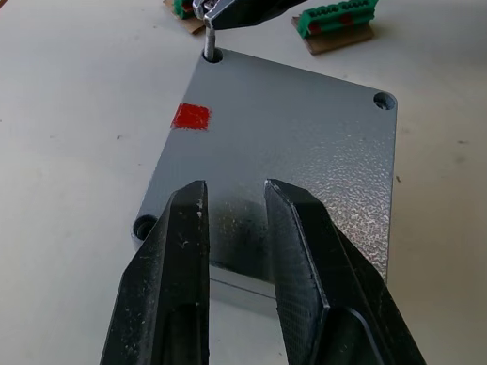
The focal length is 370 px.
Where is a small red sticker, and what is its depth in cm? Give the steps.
Location: (191, 116)
Edge pixels: (175, 114), (209, 120)
Apparent size = sqrt((209 - 175)^2 + (120 - 114)^2) = 35 px
Actual size ≈ 1.2 cm
Distance from the camera = focal length * actual size / apparent size = 370 * 1.2 / 35 = 12.7 cm
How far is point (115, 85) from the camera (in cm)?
19.3
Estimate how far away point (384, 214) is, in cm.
11.1
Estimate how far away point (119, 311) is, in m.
0.060
